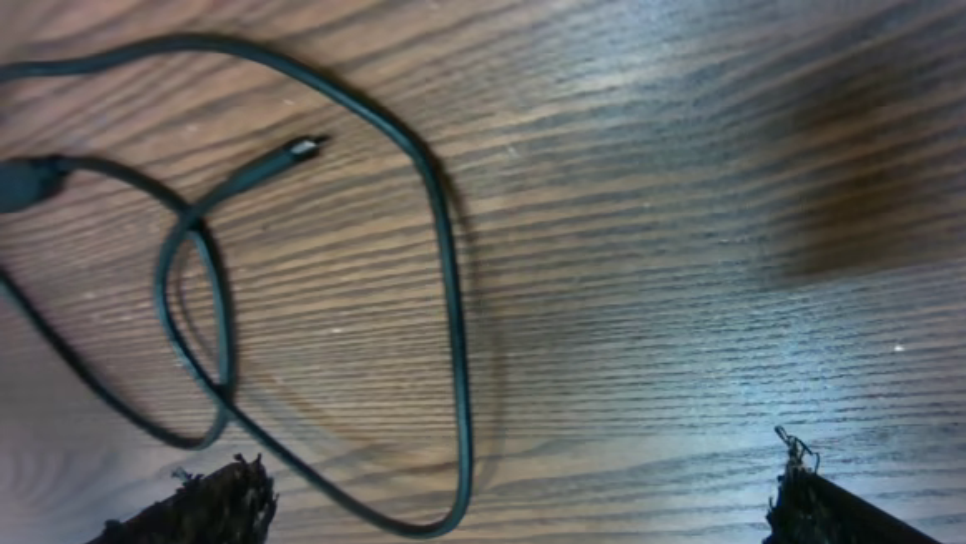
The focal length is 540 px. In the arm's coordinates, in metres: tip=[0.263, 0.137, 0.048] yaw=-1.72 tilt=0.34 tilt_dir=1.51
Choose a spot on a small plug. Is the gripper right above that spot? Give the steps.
Small plug: pixel (30, 175)
Where the gripper would land: (601, 336)
Offset right in the image ≈ -0.206 m
Offset up in the image ≈ 0.028 m
Image right, in the arm's axes = (cos(yaw), sin(yaw)) = (cos(-1.72), sin(-1.72)) = (-0.149, -0.989)
Image up, in the arm's axes = (-sin(yaw), cos(yaw)) = (0.989, -0.149)
Move = offset right * image right + offset up * image up = -0.206 * (-0.149, -0.989) + 0.028 * (0.989, -0.149) = (0.058, 0.200) m
New position = tip + move = (0.263, 0.137) + (0.058, 0.200) = (0.321, 0.337) m
Length of the move = sqrt(0.058^2 + 0.200^2) = 0.208 m
Lined up (within 0.02 m)? 0.208 >= 0.02, so no
